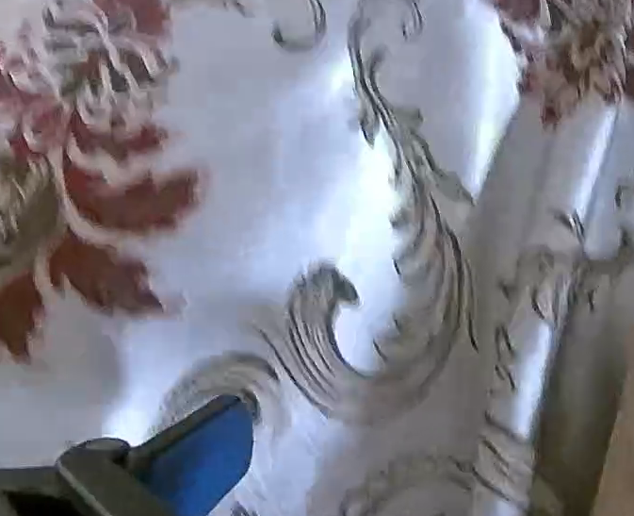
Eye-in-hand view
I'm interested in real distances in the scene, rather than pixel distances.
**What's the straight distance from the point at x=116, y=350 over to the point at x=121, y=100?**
roughly 105 millimeters

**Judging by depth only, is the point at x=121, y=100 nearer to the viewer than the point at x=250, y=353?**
nope

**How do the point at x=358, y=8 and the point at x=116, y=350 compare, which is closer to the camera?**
the point at x=116, y=350

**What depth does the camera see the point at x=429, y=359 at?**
roughly 243 millimeters

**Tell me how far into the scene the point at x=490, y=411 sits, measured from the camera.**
roughly 211 millimeters

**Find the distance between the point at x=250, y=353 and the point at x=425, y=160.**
roughly 108 millimeters

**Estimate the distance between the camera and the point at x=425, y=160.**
roughly 276 millimeters

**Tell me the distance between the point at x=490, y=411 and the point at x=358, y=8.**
roughly 183 millimeters

